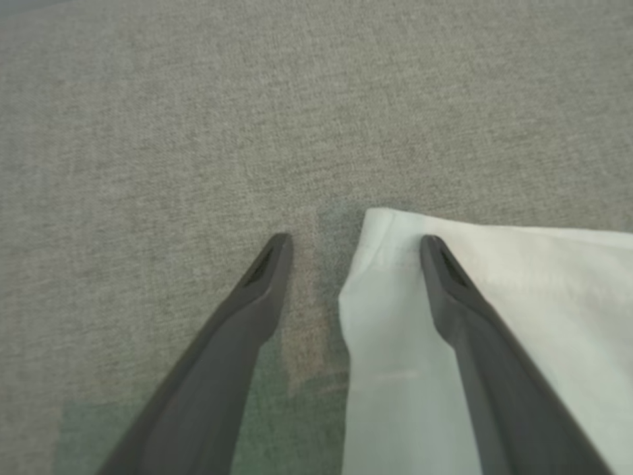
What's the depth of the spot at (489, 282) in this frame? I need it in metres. 0.090 metres or so.
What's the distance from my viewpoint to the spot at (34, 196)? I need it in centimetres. That's 10.4 centimetres.
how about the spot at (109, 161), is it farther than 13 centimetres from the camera No
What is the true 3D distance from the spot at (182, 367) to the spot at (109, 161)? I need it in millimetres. Around 73 millimetres, point to point.
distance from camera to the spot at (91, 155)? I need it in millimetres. Roughly 104 millimetres.
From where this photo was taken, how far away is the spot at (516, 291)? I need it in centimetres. Somewhere near 8.9 centimetres.
